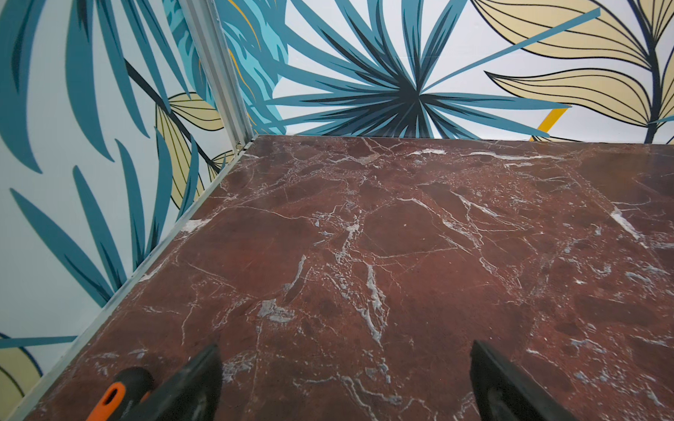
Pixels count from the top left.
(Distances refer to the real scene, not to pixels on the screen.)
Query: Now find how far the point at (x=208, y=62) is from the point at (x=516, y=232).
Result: Around 47 centimeters.
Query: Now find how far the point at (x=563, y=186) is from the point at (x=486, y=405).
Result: Around 31 centimeters.
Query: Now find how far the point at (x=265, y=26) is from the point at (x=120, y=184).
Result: Around 28 centimeters.
